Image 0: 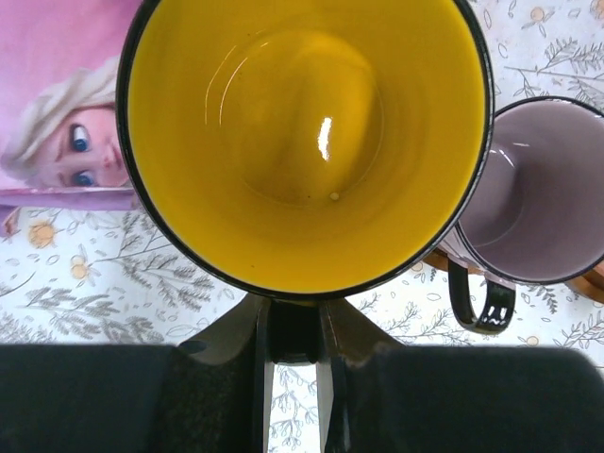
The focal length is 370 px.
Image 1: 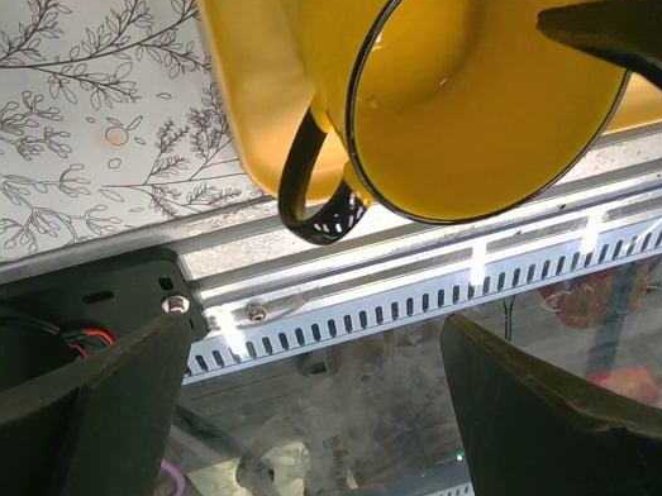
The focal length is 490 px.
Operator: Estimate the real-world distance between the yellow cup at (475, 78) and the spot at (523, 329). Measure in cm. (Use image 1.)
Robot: 24.6
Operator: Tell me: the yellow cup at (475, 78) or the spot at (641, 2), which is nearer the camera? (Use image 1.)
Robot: spot at (641, 2)
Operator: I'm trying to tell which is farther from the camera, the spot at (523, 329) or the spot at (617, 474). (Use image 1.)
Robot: spot at (523, 329)
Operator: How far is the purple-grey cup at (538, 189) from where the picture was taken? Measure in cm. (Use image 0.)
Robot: 23.0
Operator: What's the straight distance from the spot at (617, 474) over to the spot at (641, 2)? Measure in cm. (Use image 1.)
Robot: 9.1
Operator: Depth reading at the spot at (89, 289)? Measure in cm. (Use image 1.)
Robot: 25.2
